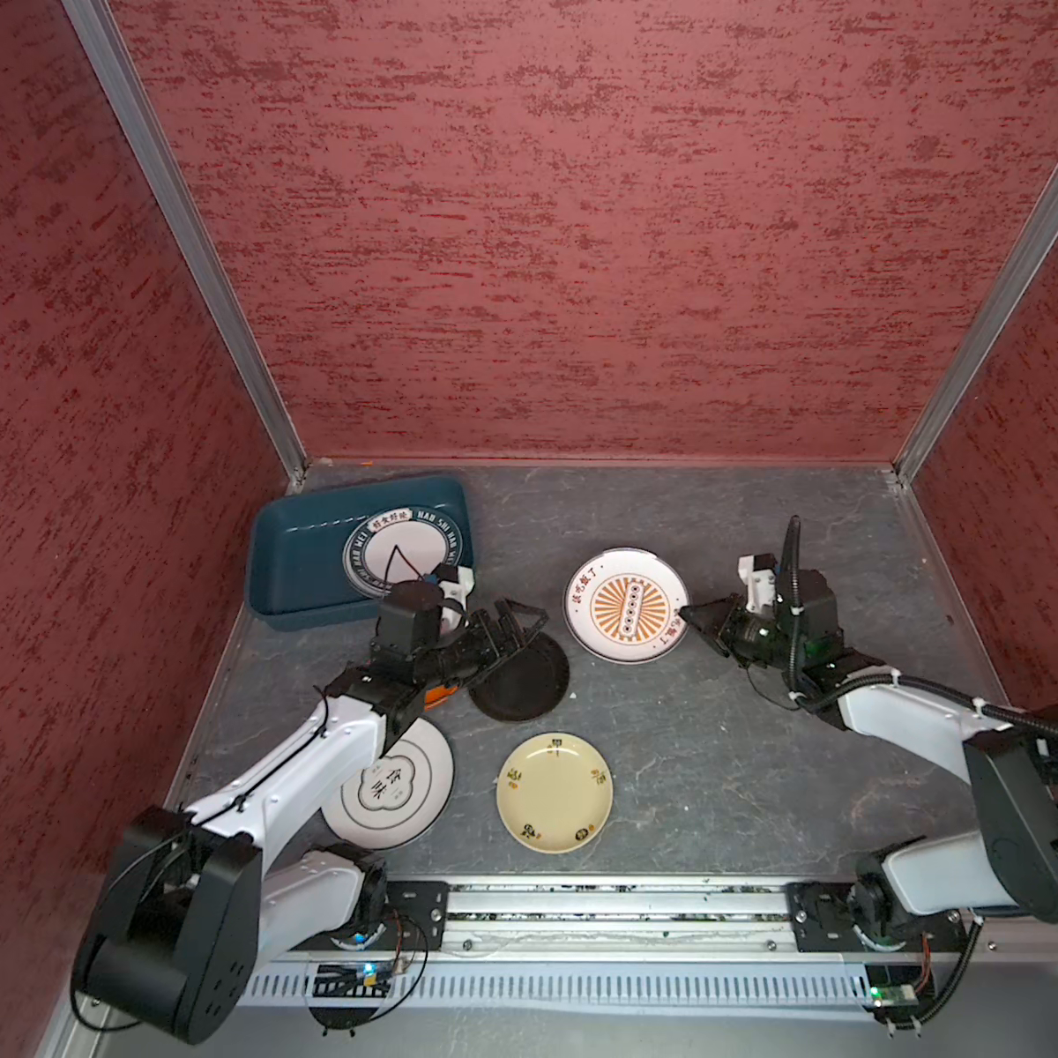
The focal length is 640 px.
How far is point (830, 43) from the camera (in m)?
0.751
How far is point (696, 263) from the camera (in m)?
0.961
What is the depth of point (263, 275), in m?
0.988
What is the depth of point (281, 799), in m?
0.478
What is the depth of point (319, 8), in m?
0.727
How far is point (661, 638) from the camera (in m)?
0.880
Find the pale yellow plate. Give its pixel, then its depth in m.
(555, 791), 0.847 m
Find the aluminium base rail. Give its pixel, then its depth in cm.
(488, 916), 76.4 cm
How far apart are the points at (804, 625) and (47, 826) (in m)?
0.842
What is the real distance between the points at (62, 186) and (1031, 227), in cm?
124.3
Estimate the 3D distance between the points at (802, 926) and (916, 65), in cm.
103.6
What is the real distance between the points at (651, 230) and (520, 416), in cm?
41.2
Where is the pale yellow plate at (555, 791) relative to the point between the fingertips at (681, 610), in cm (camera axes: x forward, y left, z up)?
-5.1, 17.5, -23.3
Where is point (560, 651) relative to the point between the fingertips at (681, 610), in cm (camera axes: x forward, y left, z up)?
7.5, 17.1, -7.3
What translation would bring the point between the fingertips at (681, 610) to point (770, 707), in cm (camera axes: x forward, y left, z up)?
3.4, -13.6, -14.6
